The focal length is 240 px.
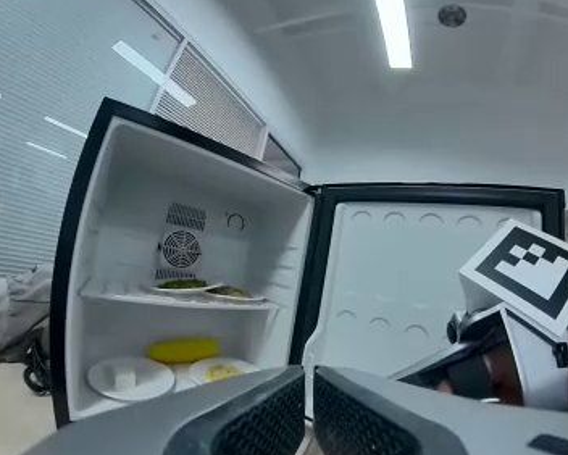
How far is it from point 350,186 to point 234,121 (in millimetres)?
1926

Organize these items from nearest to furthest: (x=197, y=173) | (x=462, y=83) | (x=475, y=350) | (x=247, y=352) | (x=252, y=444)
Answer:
(x=252, y=444), (x=475, y=350), (x=197, y=173), (x=247, y=352), (x=462, y=83)

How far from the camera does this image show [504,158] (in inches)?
79.31

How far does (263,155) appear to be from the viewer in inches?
105.07

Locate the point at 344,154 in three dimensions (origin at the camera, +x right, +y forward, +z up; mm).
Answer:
(770, 3032, 959)

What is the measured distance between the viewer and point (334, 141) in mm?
3161

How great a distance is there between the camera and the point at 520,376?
0.216 feet

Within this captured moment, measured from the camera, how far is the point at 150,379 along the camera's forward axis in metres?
0.373

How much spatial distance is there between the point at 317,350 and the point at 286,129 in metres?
2.722

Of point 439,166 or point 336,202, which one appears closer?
point 336,202

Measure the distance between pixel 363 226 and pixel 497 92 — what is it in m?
3.385

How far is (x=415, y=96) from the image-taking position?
105.27 inches

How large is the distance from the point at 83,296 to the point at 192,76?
6.038ft

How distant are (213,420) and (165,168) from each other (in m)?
0.460

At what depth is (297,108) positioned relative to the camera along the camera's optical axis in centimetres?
288.4

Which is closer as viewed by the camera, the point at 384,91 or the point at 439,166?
the point at 439,166

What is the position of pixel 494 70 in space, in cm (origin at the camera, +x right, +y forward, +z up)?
(234.8, 195.2, 187.2)

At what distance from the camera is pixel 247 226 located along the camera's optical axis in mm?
642

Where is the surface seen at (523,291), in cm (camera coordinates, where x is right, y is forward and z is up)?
(12.3, 9.0, -3.2)

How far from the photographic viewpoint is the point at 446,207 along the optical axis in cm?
34.0

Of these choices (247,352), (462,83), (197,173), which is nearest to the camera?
(197,173)

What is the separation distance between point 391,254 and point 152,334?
52.0 centimetres
